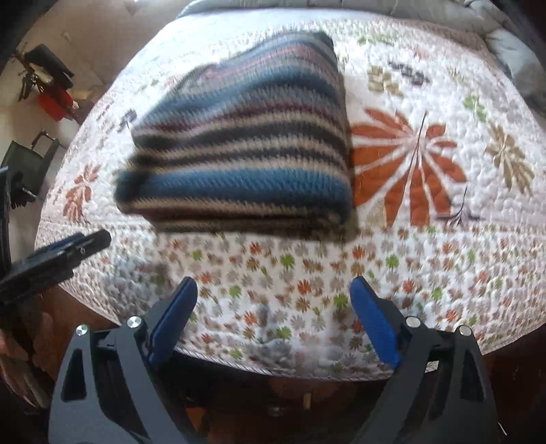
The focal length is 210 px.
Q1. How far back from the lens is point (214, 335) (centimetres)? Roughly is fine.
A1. The depth is 19 centimetres.

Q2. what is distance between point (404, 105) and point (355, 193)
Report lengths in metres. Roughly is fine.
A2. Close to 0.17 metres.

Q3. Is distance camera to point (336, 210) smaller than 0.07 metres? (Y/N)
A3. N

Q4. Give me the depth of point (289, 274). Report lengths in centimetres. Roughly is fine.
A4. Roughly 19 centimetres from the viewpoint.

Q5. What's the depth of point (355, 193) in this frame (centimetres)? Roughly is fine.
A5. Point (355, 193) sits about 20 centimetres away.

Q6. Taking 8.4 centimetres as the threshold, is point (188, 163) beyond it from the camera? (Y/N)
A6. Y

